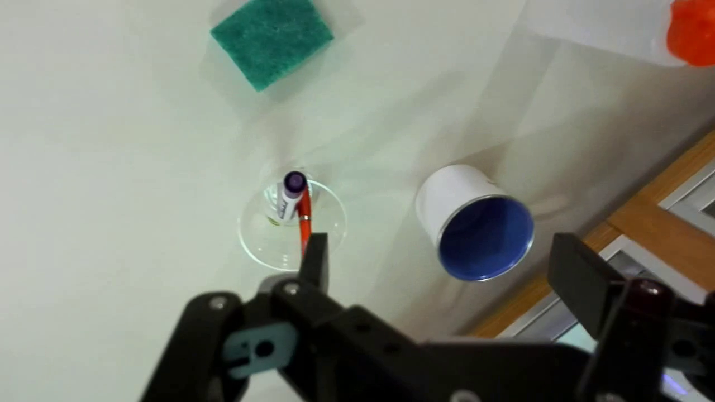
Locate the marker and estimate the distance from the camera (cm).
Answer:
(290,199), 33.7 cm

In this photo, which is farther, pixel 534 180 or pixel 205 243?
pixel 534 180

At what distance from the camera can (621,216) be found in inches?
16.07

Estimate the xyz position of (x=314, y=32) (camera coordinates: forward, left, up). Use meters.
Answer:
(0.340, 0.039, 0.142)

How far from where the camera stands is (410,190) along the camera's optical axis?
449 millimetres

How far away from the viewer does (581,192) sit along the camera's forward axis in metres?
0.498

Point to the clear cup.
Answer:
(241, 234)

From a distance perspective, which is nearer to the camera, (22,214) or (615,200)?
(22,214)

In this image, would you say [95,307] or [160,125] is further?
[95,307]

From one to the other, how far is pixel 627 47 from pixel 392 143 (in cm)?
20.9

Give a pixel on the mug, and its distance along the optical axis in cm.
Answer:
(447, 195), 39.6 cm

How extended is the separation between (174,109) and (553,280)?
0.339 m

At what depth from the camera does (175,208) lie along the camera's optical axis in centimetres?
41.0

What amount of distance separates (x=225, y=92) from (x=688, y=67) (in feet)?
1.593

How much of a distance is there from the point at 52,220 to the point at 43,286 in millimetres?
83

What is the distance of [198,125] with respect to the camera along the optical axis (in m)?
0.377

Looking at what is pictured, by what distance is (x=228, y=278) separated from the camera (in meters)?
0.459

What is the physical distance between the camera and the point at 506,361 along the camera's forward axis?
8.9 centimetres

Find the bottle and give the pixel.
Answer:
(603, 24)

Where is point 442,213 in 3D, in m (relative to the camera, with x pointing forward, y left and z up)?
(0.384, -0.077, -0.010)

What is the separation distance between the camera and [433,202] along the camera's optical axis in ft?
1.338
